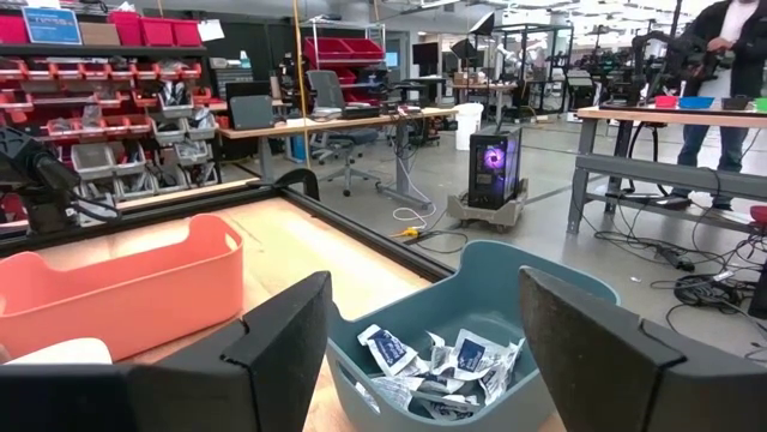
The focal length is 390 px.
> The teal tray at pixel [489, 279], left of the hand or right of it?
right
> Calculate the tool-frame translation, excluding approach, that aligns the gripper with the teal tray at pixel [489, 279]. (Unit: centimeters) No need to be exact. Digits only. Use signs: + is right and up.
(9, -13)
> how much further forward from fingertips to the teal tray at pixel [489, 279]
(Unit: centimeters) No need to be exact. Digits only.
24
